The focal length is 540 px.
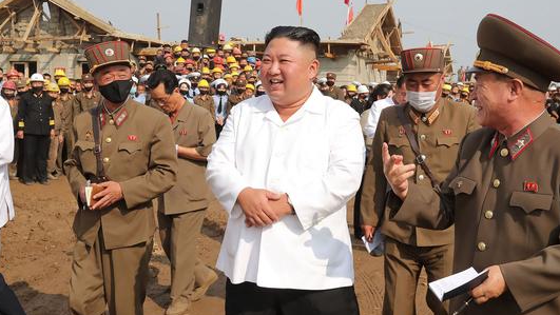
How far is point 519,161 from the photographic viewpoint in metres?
2.20

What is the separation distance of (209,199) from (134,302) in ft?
6.63

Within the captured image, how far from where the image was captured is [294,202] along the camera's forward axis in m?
2.58

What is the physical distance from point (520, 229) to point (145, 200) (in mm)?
2396

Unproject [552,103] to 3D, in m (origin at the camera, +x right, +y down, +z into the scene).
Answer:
(8.94, -1.77, 17.80)

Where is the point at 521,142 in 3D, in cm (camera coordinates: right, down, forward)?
(99, -6, 222)

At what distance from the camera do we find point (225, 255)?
9.39 feet

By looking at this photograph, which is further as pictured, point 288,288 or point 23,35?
point 23,35

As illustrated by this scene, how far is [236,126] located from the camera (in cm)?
296

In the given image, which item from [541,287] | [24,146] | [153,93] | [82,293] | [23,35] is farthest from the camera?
[23,35]

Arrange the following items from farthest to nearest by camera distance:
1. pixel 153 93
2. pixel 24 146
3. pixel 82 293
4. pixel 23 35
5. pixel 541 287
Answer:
pixel 23 35, pixel 24 146, pixel 153 93, pixel 82 293, pixel 541 287

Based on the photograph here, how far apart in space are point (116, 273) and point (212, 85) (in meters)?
12.2

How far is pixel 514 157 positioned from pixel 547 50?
441 mm

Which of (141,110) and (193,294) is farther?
(193,294)

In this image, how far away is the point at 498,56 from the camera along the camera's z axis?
2.24 m

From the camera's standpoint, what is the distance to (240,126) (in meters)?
2.93

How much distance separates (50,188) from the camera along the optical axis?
11.4m

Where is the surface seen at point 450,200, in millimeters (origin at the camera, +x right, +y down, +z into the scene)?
(805, 204, 2547)

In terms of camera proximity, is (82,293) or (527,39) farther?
(82,293)

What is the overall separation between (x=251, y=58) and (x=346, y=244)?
20329 millimetres

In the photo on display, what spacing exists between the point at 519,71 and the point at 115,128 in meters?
2.63

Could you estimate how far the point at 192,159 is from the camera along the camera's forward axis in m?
5.47

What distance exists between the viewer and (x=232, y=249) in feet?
9.12
